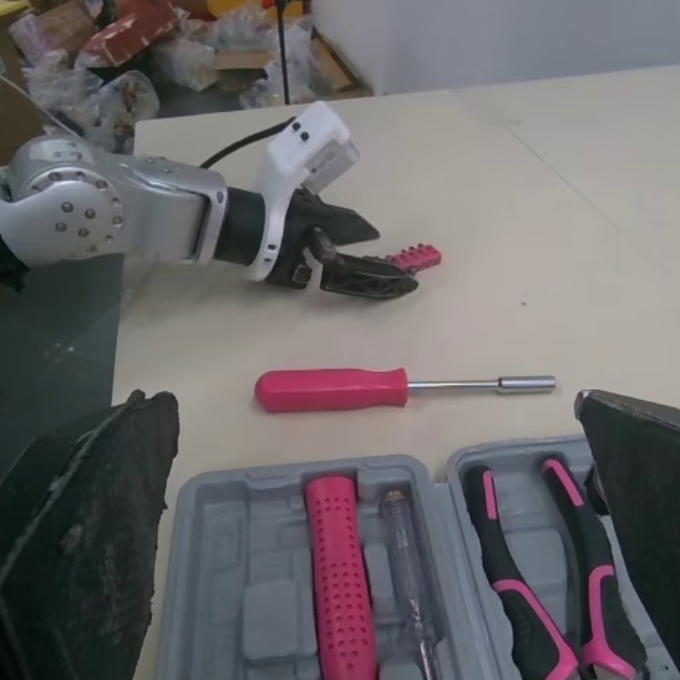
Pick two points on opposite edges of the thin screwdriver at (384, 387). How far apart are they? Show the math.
True size ≈ 16.9 cm
Edges: (255, 392), (554, 381)
Size in pixels = sqrt((554 - 255)^2 + (392 - 381)^2) = 299 px
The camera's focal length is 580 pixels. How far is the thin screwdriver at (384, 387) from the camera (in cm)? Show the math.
Distance = focal length * true size / size in pixels = 580 * 16.9 / 299 = 32.8 cm
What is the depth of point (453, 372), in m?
0.346
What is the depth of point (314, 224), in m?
0.378
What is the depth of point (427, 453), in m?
0.304
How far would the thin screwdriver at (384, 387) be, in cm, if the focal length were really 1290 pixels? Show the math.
Distance = focal length * true size / size in pixels = 1290 * 16.9 / 299 = 72.9 cm
